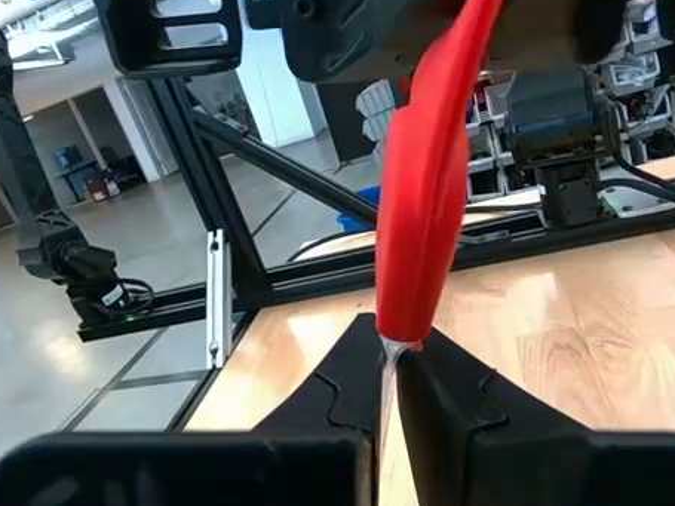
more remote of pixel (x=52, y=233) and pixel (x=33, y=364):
pixel (x=33, y=364)
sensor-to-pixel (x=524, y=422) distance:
59 millimeters
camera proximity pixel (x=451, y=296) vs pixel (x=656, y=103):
pixel (x=451, y=296)
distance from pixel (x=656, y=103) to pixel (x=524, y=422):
2118 millimeters
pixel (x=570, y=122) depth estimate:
415 millimeters
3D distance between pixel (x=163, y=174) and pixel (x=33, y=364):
2733 millimeters
